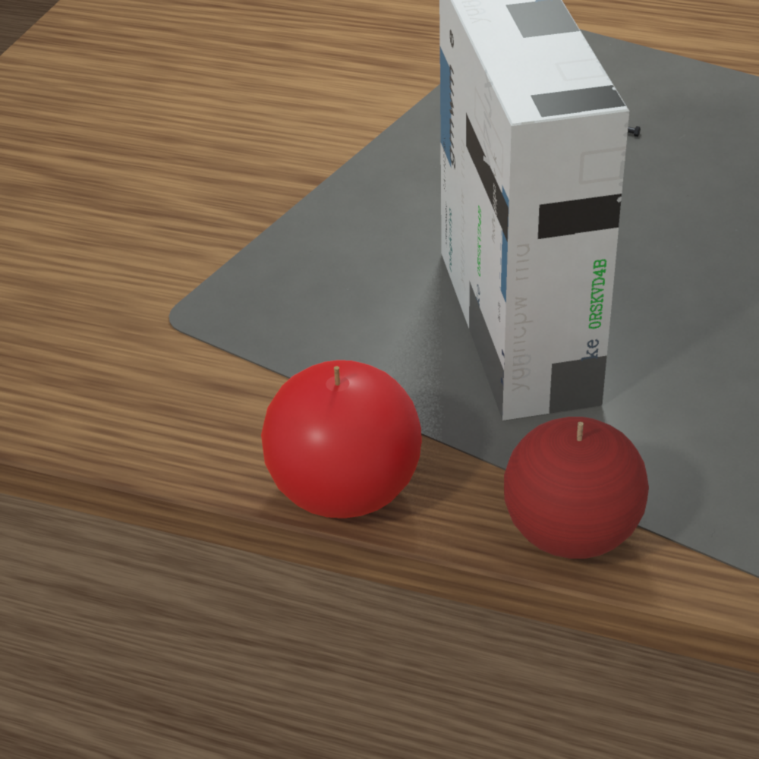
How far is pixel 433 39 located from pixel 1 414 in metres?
0.491

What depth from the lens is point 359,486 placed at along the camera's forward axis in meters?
0.692

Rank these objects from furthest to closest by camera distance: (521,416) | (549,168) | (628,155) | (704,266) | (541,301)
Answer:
(628,155), (704,266), (521,416), (541,301), (549,168)

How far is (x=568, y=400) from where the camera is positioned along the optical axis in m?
0.782

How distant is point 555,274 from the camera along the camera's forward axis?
72.2cm

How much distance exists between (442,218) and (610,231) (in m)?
0.183

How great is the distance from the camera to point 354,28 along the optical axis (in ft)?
3.708

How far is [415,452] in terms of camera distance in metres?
0.711

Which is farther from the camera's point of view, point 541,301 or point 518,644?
point 518,644

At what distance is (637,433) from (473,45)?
0.224 meters

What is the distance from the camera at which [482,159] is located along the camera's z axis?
0.735m

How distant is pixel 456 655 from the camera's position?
71.98 inches

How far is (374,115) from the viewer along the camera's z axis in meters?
1.030

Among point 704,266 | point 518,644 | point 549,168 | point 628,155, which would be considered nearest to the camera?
point 549,168

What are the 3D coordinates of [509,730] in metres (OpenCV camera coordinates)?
(0.158, 0.427, 1.741)

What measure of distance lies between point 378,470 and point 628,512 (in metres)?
0.120

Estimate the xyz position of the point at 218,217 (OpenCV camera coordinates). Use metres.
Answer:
(-0.105, -0.106, 0.941)

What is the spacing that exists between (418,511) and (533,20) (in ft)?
0.848

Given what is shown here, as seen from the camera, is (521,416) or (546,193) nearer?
(546,193)

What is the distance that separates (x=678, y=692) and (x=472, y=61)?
122.7cm

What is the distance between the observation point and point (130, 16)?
3.803 ft

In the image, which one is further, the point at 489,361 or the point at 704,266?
the point at 704,266

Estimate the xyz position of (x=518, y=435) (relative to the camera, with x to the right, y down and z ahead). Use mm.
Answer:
(75, 30, 774)
